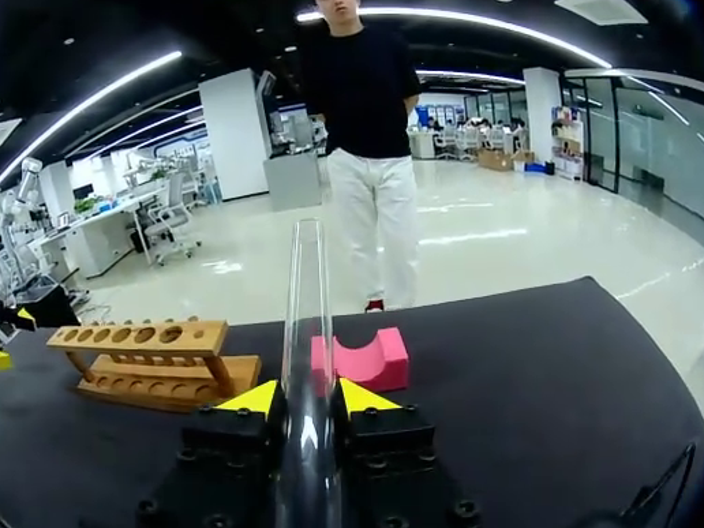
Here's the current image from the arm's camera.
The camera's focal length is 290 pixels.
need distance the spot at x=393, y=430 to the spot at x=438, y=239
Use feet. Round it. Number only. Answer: 8
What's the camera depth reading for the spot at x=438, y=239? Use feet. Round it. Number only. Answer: 8
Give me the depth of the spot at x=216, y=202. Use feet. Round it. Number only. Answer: 16
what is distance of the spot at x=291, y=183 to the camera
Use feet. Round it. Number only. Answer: 12
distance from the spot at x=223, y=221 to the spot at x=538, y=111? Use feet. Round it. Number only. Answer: 20
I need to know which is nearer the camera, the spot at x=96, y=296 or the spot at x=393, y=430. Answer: spot at x=393, y=430
